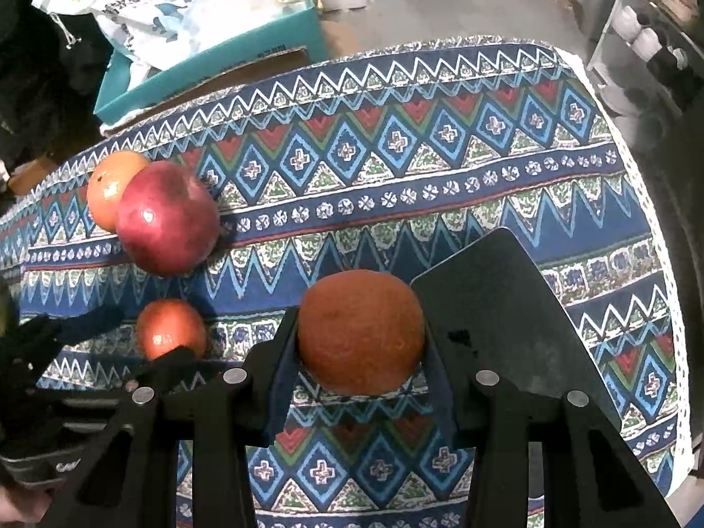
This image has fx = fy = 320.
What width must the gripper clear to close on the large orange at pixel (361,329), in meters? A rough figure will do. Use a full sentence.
The real-world width of the large orange at pixel (361,329) is close to 0.04 m.

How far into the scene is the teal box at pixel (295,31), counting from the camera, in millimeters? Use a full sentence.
In this image, the depth of the teal box at pixel (295,31) is roughly 329 mm.

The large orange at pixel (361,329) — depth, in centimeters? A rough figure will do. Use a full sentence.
From the viewpoint of this photo, the large orange at pixel (361,329) is 9 cm away.

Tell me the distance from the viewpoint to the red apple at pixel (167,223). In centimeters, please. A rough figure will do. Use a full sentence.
Along the camera's viewing axis, the red apple at pixel (167,223) is 15 cm out.

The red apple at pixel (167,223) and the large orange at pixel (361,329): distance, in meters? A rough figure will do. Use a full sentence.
From the red apple at pixel (167,223) to the large orange at pixel (361,329) it is 0.13 m.

